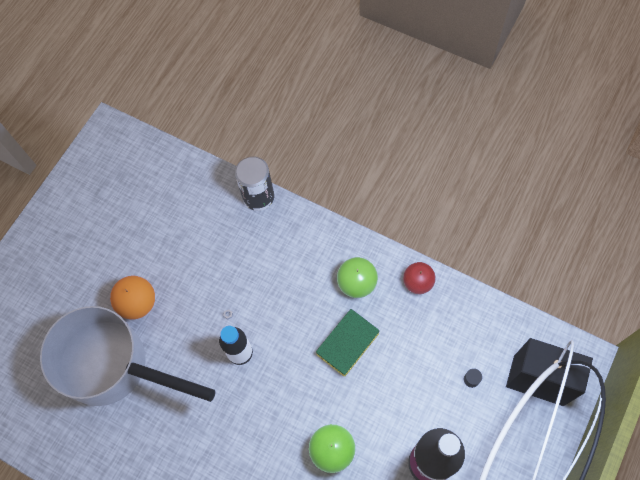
Seen from the camera, of the surface at <343, 336> and the bottle at <437, 455> the further one is the surface at <343, 336>.
Seen from the camera, of the pot at <101, 359> and the surface at <442, 453> the further one is the pot at <101, 359>.
Seen from the camera, of the surface at <300, 269> and the surface at <633, 96> the further one is the surface at <633, 96>.
The estimated depth of the sponge at <347, 342> from the camera is 142 centimeters.
The real-world distance between the sponge at <347, 342> and the can at <255, 183> is approximately 35 centimeters.
In this image, the depth of the can at <255, 183> is roughly 145 centimeters.
